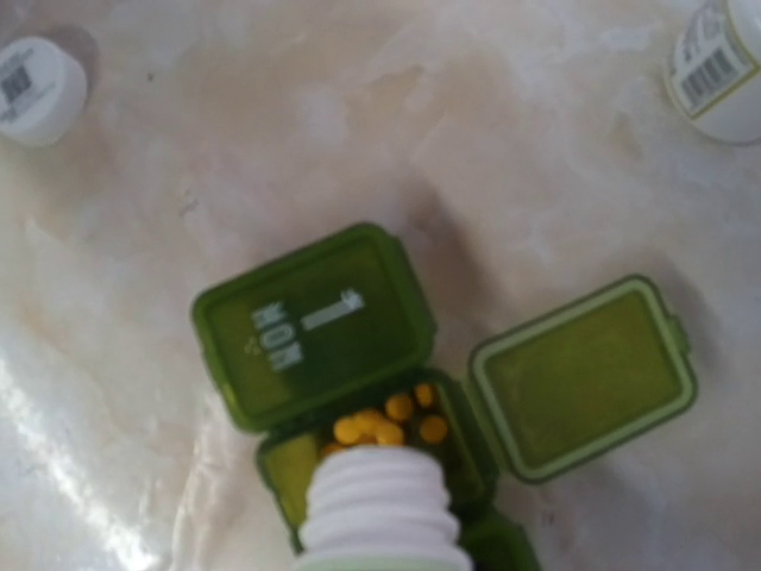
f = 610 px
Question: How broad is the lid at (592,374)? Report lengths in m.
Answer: 0.028 metres

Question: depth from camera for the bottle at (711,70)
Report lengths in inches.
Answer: 4.6 inches

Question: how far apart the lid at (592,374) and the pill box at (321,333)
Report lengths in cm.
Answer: 5.1 centimetres

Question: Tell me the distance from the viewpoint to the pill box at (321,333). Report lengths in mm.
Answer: 108 millimetres

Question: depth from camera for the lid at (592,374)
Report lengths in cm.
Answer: 11.0 centimetres

